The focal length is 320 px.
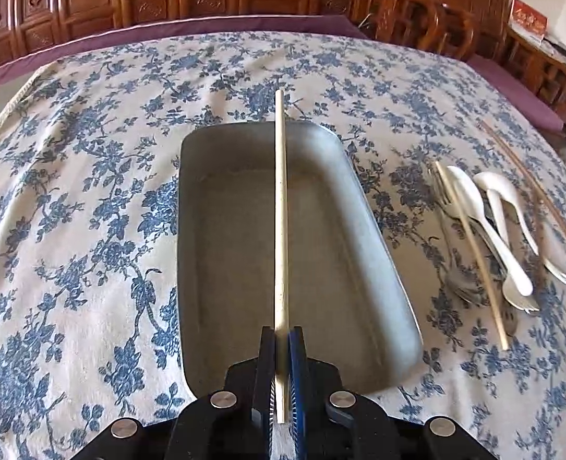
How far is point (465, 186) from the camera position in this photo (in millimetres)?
297

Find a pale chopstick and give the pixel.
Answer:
(279, 226)

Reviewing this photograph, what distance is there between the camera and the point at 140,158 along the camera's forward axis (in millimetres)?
292

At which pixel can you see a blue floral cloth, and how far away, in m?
(48, 242), 0.223 m

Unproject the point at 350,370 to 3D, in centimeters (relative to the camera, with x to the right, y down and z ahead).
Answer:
(4.4, 9.0, 19.0)

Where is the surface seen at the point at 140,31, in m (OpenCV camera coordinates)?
(-0.485, -0.697, 0.871)

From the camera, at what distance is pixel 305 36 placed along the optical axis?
0.560m

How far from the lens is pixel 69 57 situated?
463 mm

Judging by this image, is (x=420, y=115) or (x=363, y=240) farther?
(x=420, y=115)

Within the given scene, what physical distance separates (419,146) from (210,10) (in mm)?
1057

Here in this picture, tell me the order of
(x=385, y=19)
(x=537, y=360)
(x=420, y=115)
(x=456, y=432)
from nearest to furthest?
1. (x=456, y=432)
2. (x=537, y=360)
3. (x=420, y=115)
4. (x=385, y=19)

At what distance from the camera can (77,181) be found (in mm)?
269

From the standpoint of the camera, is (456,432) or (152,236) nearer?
(456,432)

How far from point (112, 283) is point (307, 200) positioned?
17.1 cm

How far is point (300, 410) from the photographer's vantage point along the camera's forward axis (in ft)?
0.244

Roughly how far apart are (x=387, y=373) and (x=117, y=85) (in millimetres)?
481

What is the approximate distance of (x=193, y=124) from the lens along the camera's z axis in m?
0.328

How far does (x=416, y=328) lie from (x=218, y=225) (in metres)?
0.163

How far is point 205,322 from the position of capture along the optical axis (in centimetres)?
20.0

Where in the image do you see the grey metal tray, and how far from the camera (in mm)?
[387, 267], 183 mm
